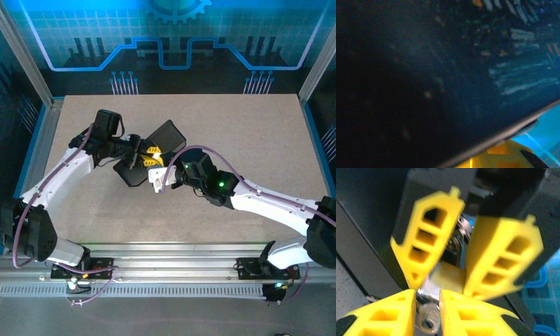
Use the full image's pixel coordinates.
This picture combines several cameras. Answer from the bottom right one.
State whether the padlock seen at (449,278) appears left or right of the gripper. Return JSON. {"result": "right"}
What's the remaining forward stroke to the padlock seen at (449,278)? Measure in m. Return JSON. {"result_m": 0.008}
